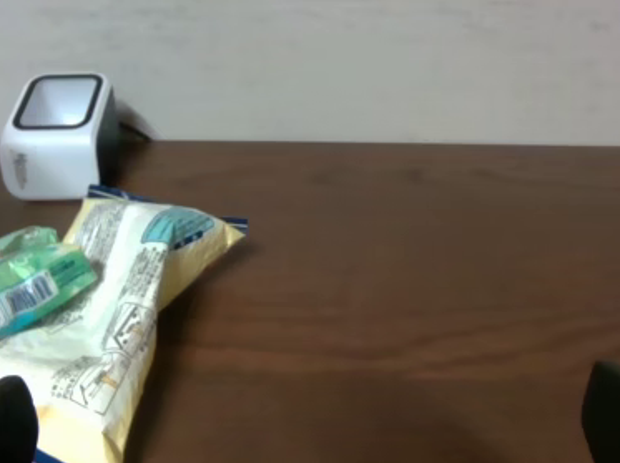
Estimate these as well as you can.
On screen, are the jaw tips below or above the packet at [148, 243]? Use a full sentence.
In the photo, the jaw tips are below the packet at [148, 243].

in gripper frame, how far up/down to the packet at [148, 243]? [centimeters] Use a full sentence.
In the gripper frame, the vertical correction needed to align with the packet at [148, 243] is 8 cm down.

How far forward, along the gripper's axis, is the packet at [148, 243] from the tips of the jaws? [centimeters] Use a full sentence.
Along where the gripper points, the separation between its tips and the packet at [148, 243] is 22 cm.

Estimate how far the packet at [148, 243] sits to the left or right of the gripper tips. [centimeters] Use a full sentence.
The side offset from the fingertips to the packet at [148, 243] works out to 9 cm left.

